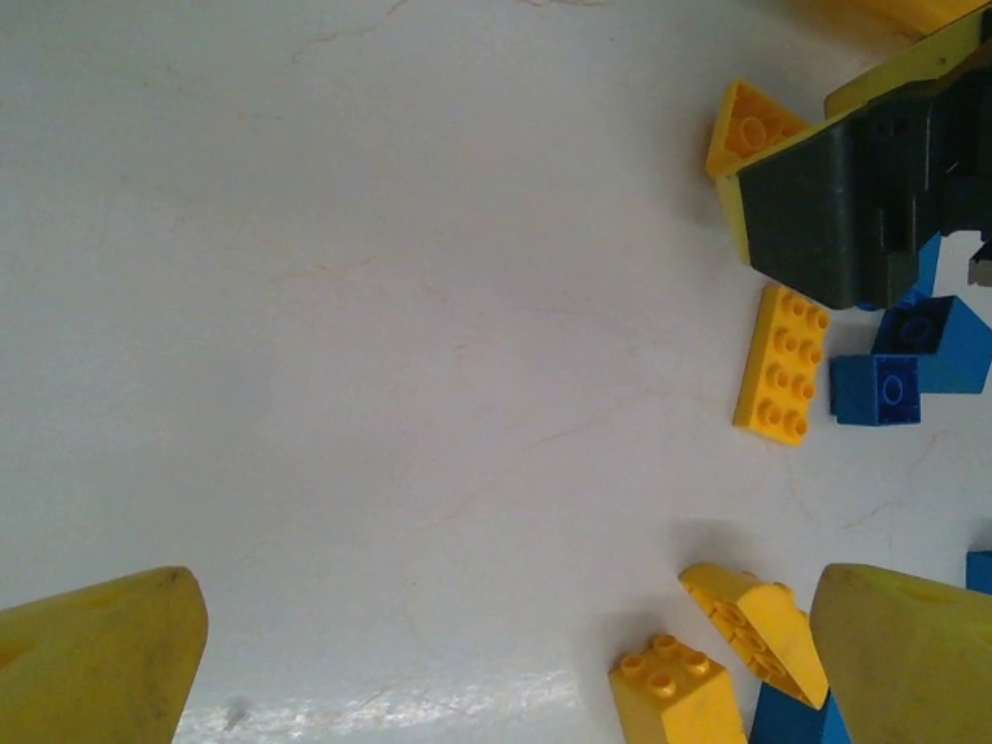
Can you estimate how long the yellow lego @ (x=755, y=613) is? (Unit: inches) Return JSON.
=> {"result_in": 2.5}
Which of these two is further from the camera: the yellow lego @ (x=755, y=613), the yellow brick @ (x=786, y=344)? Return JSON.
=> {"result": "yellow brick"}
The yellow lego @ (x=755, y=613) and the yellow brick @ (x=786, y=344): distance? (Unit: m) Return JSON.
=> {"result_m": 0.111}
